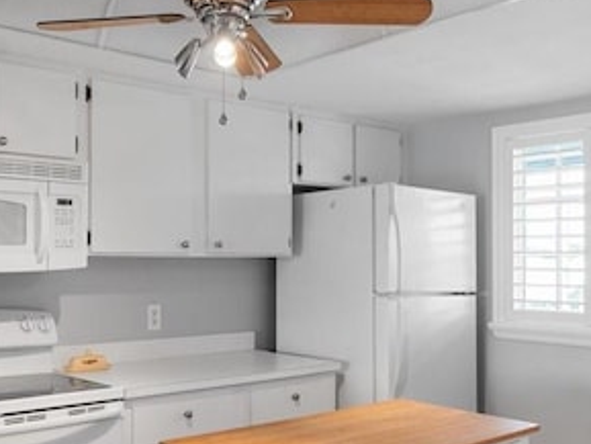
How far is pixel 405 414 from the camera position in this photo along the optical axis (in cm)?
250

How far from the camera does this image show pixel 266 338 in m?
4.03

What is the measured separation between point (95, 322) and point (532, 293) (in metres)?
2.20

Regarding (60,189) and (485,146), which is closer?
(60,189)

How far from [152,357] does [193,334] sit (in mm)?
278

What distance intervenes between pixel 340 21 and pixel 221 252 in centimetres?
177

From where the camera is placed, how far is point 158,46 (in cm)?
287

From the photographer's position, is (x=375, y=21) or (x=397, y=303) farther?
(x=397, y=303)

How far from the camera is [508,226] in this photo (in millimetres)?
4023

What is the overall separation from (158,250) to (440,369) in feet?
5.00

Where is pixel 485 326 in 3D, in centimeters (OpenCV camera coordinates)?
(100, 56, 404)

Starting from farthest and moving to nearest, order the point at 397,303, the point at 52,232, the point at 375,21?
1. the point at 397,303
2. the point at 52,232
3. the point at 375,21

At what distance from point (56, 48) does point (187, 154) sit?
835 millimetres

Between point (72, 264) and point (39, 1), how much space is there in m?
1.03

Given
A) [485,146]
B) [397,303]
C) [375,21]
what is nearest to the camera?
[375,21]

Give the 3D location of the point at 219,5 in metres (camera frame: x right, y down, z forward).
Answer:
(-0.18, -0.51, 1.78)

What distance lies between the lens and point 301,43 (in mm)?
2956

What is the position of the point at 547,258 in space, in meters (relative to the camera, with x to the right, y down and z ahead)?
(1.24, 0.19, 3.84)

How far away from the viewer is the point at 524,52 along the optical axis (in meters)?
2.96

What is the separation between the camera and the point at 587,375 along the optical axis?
364 cm

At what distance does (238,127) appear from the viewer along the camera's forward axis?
3.58m

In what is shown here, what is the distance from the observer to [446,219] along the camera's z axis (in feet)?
12.5
